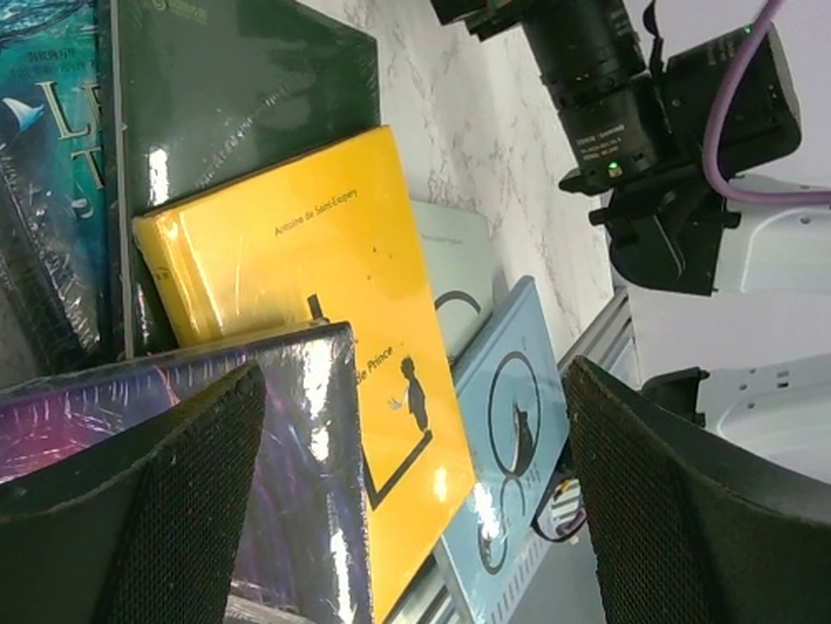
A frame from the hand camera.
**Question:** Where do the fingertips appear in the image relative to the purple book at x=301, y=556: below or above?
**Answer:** above

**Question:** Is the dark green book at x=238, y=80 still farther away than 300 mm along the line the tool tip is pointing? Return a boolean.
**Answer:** false

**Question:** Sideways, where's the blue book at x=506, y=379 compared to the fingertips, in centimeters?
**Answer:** right by 6.4 cm

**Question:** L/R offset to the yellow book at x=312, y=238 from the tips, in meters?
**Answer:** left by 0.042 m

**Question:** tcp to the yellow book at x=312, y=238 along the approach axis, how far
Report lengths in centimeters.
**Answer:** about 10.6 cm

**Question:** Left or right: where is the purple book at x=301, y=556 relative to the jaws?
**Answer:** left

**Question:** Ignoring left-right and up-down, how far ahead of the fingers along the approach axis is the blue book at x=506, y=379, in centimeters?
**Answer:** about 16.4 cm

